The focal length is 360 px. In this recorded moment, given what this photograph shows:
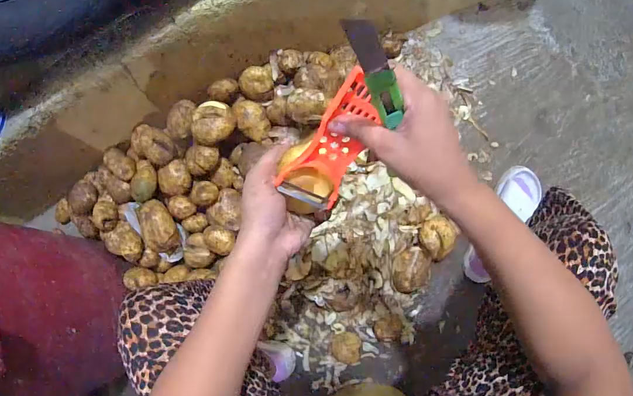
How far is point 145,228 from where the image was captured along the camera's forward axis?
0.679 m

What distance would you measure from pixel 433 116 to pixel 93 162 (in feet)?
2.563

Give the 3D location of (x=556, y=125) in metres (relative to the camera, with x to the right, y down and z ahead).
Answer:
(0.579, -0.168, 0.714)

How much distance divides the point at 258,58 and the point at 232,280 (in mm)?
530

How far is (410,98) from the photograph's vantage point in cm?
25.2

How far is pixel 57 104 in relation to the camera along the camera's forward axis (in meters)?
0.537

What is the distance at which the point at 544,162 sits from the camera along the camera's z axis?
2.342ft

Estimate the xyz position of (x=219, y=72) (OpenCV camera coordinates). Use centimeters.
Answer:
(-19.0, -25.3, 67.6)

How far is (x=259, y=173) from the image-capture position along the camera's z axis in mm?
314

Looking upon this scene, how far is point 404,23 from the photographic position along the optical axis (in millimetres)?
777

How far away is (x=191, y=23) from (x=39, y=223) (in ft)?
2.338

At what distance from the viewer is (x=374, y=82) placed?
0.751ft

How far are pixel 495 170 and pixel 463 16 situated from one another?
0.406 metres

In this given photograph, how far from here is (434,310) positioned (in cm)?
73.8

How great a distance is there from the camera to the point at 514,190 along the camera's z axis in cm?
67.2

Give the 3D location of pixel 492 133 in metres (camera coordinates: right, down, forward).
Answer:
(0.404, -0.144, 0.748)

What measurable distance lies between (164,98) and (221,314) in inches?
22.43

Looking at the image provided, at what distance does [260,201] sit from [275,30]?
1.531ft
